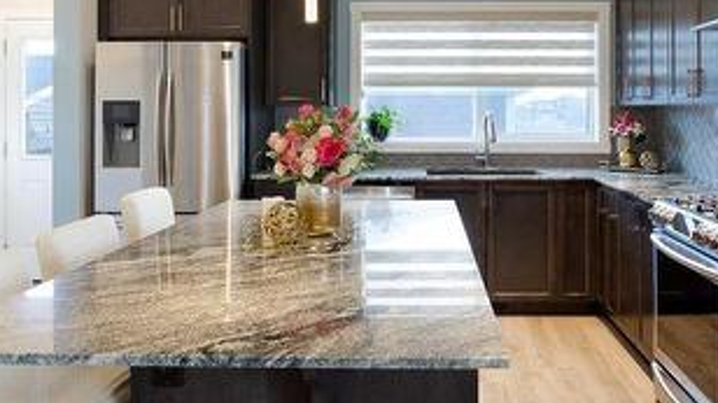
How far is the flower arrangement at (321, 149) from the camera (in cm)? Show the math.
Opposite edges: (266, 144), (375, 144)
True size ~ 34.8 cm
Apparent size = 375 - 266 = 109 px
Focal length ~ 700 px
Depth = focal length * true size / apparent size = 700 * 34.8 / 109 = 223.5 cm
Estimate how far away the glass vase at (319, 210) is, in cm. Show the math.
Opposite edges: (319, 184), (319, 237)
True size ~ 17.7 cm
Apparent size = 237 - 184 = 53 px
Depth = focal length * true size / apparent size = 700 * 17.7 / 53 = 233.8 cm
